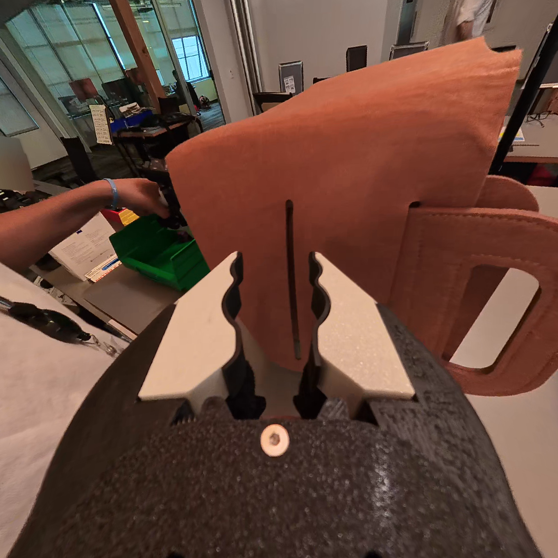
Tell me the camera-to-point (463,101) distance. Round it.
It's 13 centimetres away.
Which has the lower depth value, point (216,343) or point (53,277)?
Point (216,343) is closer to the camera.
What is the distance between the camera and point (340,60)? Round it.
I'd say 382 centimetres.
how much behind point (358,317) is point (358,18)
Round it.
Depth difference is 331 centimetres.
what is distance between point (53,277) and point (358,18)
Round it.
roughly 494 centimetres
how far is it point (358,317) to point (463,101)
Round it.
Around 14 centimetres.
